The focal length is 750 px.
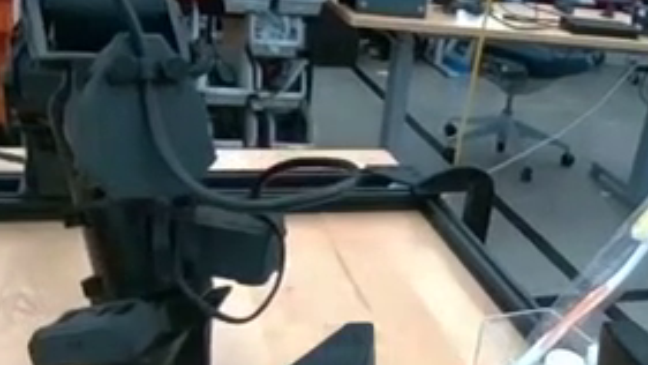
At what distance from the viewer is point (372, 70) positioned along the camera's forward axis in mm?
4838

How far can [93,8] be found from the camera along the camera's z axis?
1.339ft

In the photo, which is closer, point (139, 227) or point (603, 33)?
point (139, 227)

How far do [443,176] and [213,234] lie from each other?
424 millimetres

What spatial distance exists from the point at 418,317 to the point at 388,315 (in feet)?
0.082

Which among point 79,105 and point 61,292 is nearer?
point 79,105

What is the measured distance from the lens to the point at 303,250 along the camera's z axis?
2.320ft

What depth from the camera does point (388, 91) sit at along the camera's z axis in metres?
2.842

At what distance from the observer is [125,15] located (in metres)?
0.403

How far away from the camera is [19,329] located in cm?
55.9

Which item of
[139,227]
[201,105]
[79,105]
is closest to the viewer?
[79,105]

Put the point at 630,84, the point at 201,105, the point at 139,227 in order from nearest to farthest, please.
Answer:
1. the point at 201,105
2. the point at 139,227
3. the point at 630,84

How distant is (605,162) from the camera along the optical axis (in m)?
3.510

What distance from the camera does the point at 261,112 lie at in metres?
2.444

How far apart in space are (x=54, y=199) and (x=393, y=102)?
2215 mm

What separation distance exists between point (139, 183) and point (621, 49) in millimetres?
2484

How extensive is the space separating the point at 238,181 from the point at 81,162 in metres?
0.460

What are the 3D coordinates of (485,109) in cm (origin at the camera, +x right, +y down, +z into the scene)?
(86.4, -38.4, 391.5)

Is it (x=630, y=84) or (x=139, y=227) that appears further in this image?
(x=630, y=84)

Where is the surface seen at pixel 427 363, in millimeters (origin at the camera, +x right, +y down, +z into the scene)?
(79, 137, 550)

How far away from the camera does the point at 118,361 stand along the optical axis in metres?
0.372

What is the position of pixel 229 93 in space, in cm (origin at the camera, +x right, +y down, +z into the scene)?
(-28.3, -27.1, 237.3)

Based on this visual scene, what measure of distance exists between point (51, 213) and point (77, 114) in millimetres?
407
